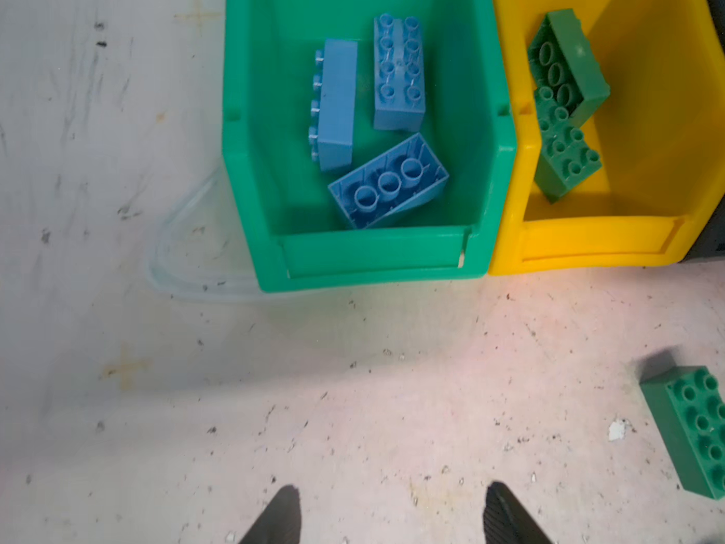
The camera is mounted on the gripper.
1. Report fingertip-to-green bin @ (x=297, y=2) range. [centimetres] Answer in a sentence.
That's about 25.4 cm.
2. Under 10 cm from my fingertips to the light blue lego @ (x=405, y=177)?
No.
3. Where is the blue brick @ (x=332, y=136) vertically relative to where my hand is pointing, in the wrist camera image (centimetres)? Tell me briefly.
Looks like 7.6 cm up.
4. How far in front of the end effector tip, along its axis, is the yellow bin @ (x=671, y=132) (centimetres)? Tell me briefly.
About 15.4 cm.
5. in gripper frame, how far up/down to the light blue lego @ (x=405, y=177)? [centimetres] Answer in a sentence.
It's 5.5 cm up.
